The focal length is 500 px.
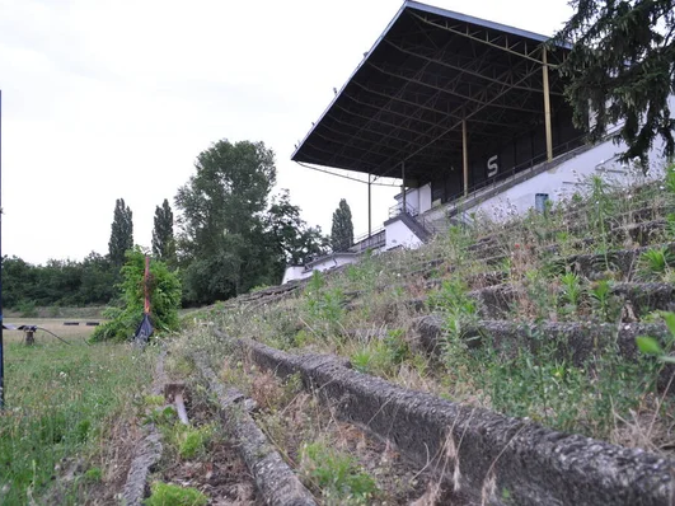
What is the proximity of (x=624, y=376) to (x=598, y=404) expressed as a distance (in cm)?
19

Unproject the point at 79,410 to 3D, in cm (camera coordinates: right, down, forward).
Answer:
(-208, 127, 399)

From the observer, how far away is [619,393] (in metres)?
1.57

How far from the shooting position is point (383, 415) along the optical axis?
221 centimetres

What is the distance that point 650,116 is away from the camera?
1240 cm

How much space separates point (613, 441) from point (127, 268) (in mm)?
13459

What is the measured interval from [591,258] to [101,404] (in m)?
3.96

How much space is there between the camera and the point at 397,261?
7.44 meters

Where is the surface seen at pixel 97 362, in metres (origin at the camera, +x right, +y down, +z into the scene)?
(-3.42, 1.57, 7.05)

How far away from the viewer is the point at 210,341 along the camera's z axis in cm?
645

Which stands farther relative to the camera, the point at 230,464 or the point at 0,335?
the point at 0,335

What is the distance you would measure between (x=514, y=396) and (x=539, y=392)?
0.28 ft

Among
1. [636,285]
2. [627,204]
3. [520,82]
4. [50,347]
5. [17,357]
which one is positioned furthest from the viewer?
[520,82]

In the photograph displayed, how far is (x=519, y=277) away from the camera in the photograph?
3.62 meters

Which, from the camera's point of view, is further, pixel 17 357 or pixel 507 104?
pixel 507 104

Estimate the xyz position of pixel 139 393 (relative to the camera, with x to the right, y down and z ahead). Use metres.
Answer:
(-1.71, 1.21, 4.26)

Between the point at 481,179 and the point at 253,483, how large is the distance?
105 feet

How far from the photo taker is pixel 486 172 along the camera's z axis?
31828mm

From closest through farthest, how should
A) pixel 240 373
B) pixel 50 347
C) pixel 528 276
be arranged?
pixel 528 276 < pixel 240 373 < pixel 50 347

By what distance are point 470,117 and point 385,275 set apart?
22.1m

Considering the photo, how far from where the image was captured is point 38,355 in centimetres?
928

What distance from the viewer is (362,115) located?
88.0 ft

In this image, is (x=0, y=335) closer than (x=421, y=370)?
No
